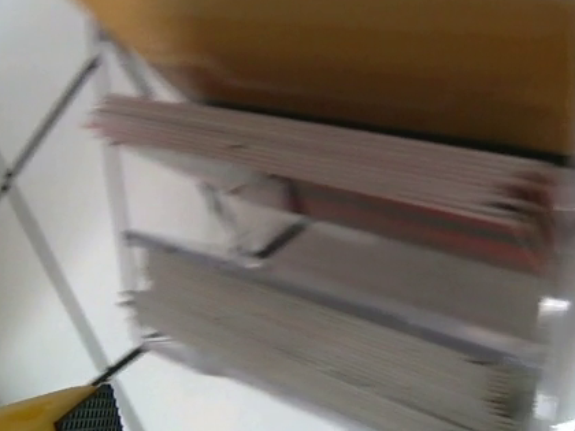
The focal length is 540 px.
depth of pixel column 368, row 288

I'd say 15.9 cm.

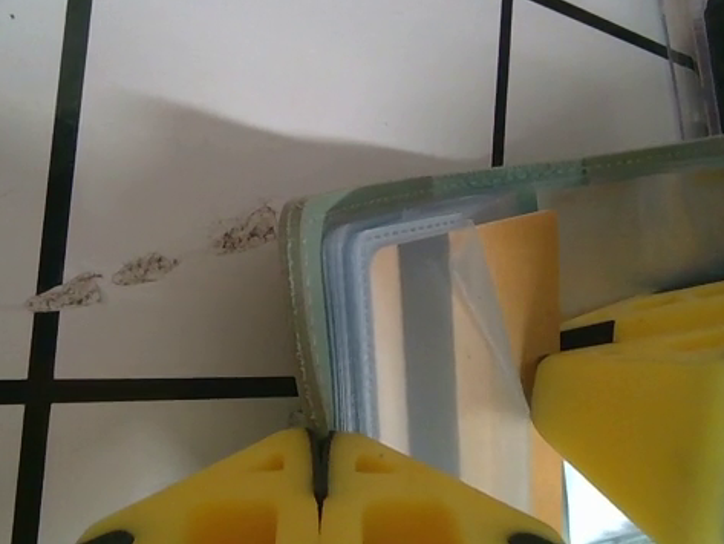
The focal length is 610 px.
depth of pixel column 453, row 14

I'd say 14.3 cm.

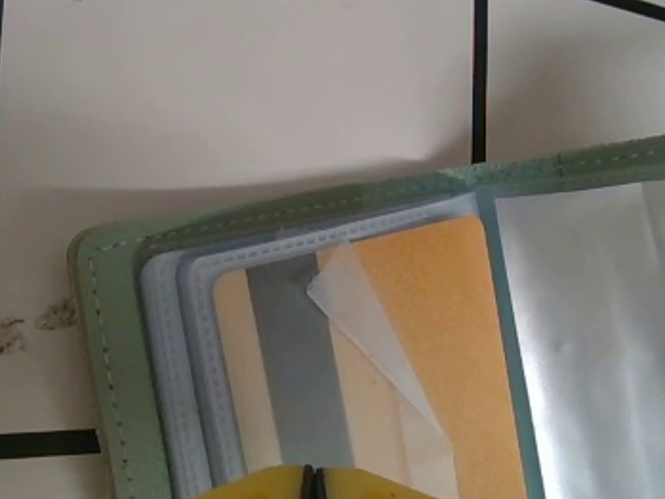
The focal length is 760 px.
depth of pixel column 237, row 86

I'd say 13.7 cm.

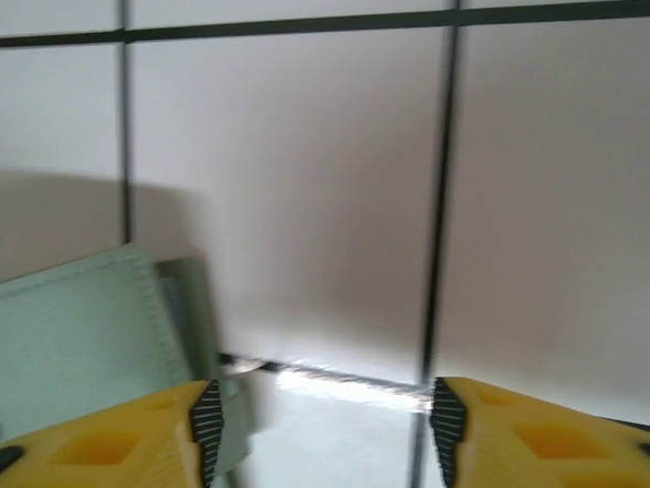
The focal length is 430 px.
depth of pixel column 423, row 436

I'd say 12.4 cm.

